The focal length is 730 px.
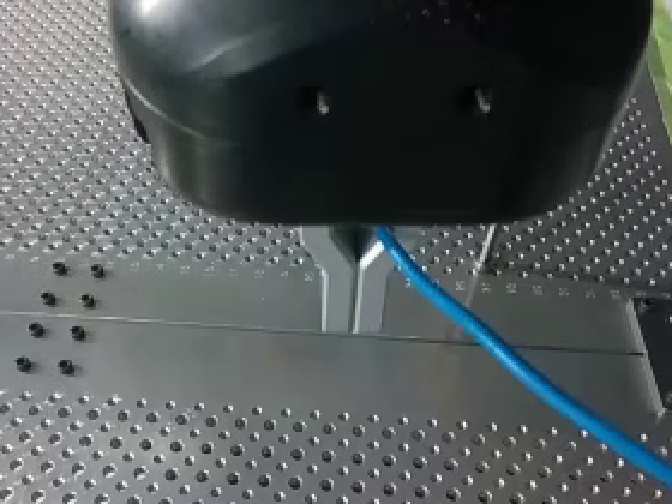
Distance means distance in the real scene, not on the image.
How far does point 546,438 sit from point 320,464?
0.502 feet

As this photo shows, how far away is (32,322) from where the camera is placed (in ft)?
1.735

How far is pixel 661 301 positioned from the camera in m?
0.575

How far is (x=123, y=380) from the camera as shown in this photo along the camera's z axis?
503mm

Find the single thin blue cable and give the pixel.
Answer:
(550, 392)

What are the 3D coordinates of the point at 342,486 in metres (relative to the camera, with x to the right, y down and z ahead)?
(0.004, 0.150, 0.462)

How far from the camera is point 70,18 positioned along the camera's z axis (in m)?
0.810

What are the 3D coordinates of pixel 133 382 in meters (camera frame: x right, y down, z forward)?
(-0.142, 0.092, 0.503)

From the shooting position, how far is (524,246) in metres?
0.614

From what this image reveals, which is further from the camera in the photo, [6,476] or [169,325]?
[169,325]

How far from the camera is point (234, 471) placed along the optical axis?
0.463m

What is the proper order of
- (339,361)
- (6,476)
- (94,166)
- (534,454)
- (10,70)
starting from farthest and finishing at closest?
(10,70), (94,166), (339,361), (534,454), (6,476)

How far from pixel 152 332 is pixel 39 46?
40.8 cm

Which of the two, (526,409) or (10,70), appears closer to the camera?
(526,409)

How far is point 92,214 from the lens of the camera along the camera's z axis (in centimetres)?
61.1

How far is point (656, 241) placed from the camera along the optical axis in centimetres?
62.6

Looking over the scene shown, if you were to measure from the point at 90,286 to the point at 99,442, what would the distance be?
137mm

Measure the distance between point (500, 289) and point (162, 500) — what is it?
0.988 feet
